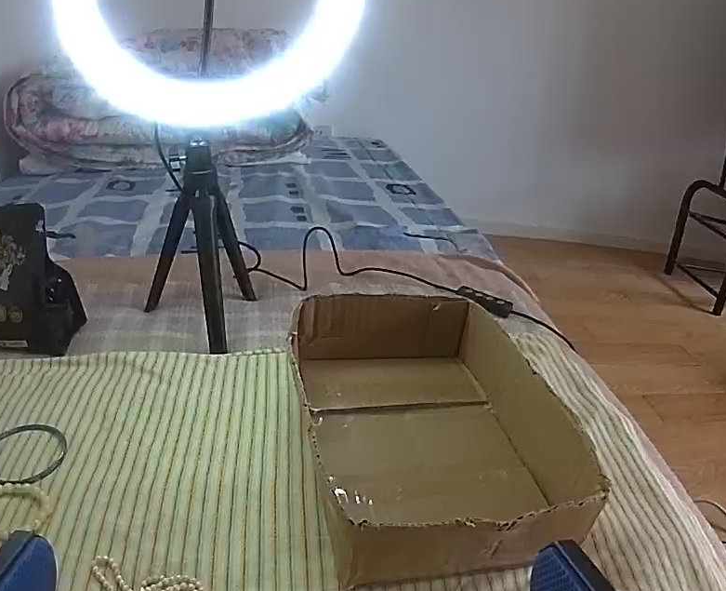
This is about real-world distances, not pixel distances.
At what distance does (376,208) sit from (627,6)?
1423 mm

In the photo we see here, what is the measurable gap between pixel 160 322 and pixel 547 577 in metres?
0.531

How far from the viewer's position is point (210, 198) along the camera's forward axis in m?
0.516

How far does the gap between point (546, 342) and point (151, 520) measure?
16.78 inches

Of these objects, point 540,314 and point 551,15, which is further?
point 551,15

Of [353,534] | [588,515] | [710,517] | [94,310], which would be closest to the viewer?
[353,534]

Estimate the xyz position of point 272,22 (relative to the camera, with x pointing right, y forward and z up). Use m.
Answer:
(-0.242, 1.558, 0.819)

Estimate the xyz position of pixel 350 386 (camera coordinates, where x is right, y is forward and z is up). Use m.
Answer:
(-0.010, 0.475, -0.076)

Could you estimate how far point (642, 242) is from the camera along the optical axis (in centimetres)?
210.3

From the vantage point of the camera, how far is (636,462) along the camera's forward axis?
424mm

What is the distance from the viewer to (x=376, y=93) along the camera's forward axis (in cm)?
175.2

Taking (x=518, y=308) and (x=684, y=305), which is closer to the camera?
(x=518, y=308)

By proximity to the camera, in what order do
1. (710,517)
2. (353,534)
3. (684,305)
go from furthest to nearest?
(684,305) → (710,517) → (353,534)

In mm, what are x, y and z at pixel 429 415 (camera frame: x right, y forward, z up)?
(55, 452, -95)

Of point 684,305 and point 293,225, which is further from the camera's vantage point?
point 684,305

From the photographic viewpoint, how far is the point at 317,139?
5.462 feet

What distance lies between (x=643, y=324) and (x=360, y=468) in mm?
1360

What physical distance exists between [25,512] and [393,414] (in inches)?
11.29

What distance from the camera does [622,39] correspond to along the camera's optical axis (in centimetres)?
174.7

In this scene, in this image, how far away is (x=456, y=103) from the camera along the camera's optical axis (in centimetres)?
180.1

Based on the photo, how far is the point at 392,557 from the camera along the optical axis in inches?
11.01

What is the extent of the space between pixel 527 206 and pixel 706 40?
1.041 metres

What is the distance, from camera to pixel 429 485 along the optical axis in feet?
1.235
